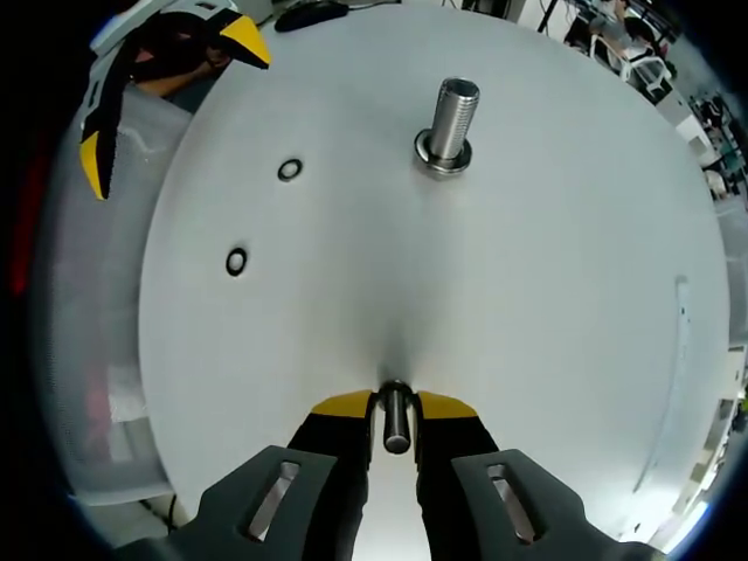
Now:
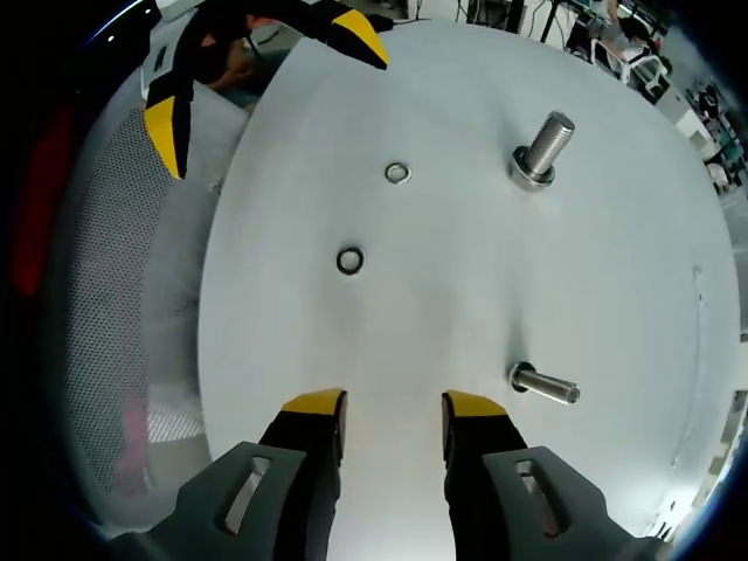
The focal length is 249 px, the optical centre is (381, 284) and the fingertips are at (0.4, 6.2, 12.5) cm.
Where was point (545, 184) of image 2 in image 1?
[457, 170]
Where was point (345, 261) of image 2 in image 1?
[232, 262]
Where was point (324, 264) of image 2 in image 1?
[216, 266]
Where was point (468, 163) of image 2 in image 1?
[367, 153]
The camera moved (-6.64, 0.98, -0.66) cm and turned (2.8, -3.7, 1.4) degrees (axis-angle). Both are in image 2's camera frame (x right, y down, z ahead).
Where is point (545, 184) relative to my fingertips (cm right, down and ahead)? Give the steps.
In image 1: (457, 170)
Lens distortion: too large to triangulate
Estimated depth ~ 14.0 cm
Right of the camera ~ 11.8 cm
Down from the camera ~ -7.2 cm
Offset = (right, down, depth) - fingertips = (11.8, -7.2, 14.0) - (0.4, 6.2, 12.5) = (11.4, -13.4, 1.5) cm
Would the fingertips close on that exact spot? no
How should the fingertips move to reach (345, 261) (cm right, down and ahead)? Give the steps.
In image 1: (232, 262)
Lens distortion: too large to triangulate
Estimated depth ~ 15.8 cm
Right of the camera = (x - centre x) * depth / focal length = (345 - 381) * 15.8 / 249 = -2.3 cm
Down from the camera = (y - centre y) * depth / focal length = (261 - 284) * 15.8 / 249 = -1.5 cm
Offset = (right, down, depth) - fingertips = (-2.3, -1.5, 15.8) - (0.4, 6.2, 12.5) = (-2.7, -7.7, 3.3) cm
Would the fingertips close on that exact spot? no
